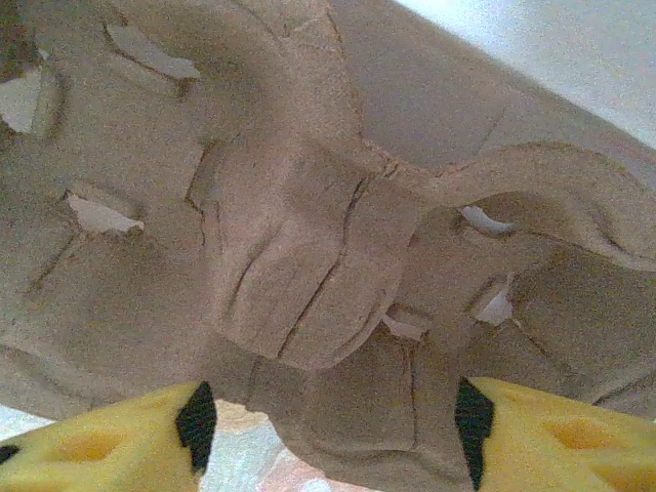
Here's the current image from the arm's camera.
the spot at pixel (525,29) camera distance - 0.11 m
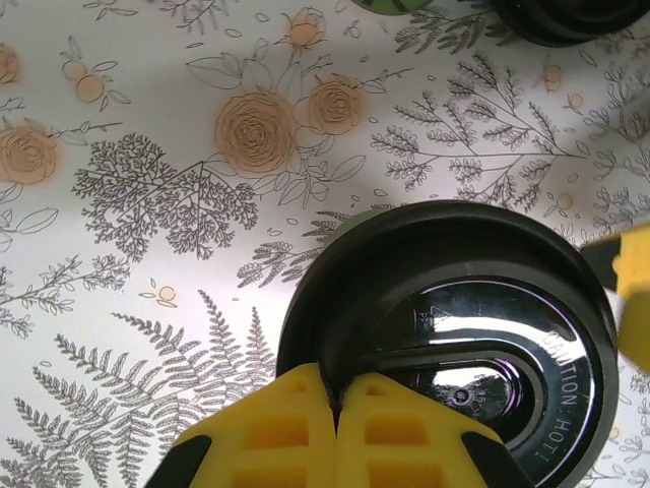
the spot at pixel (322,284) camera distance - 0.09 m
